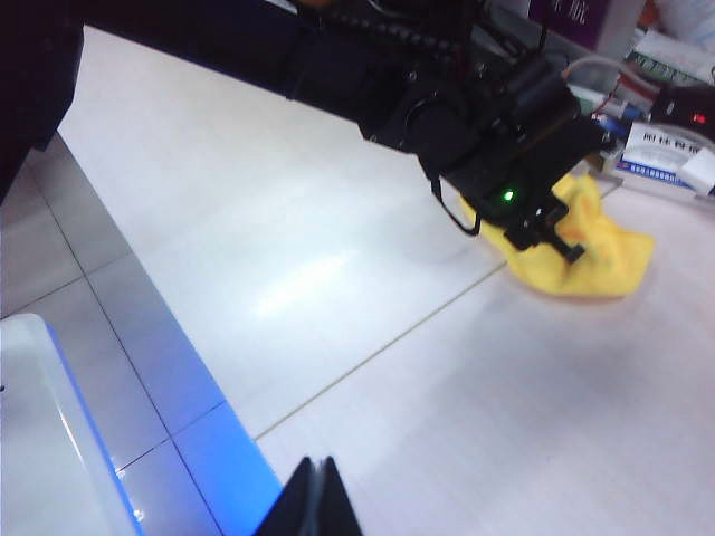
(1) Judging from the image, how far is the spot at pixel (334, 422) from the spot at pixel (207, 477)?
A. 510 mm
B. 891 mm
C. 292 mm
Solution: B. 891 mm
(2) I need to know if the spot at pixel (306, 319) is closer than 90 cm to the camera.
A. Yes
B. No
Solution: A. Yes
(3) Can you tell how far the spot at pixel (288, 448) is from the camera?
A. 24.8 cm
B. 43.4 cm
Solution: B. 43.4 cm
